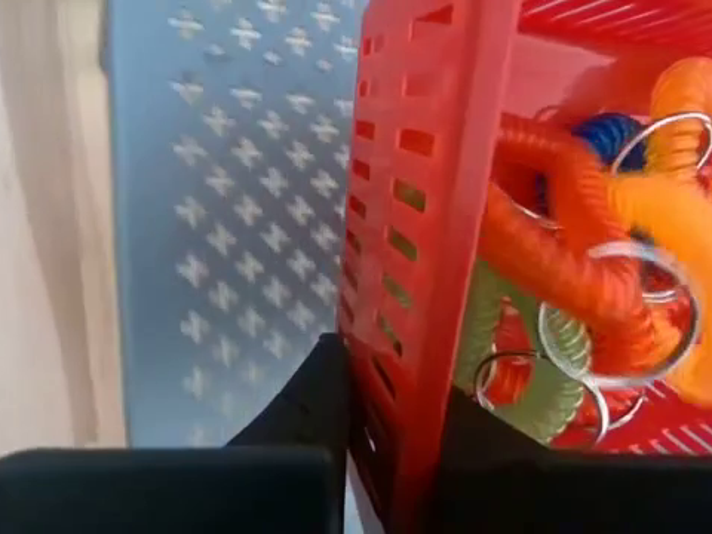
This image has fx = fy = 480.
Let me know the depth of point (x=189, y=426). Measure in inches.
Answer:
5.0 inches
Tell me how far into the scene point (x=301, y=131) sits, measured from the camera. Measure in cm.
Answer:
13.7 centimetres
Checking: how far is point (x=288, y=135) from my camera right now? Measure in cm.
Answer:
13.5 centimetres
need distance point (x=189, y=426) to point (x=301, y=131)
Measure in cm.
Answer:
8.8 centimetres
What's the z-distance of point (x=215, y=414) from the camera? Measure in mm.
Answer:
131 millimetres
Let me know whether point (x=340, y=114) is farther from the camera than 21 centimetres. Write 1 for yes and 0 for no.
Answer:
0
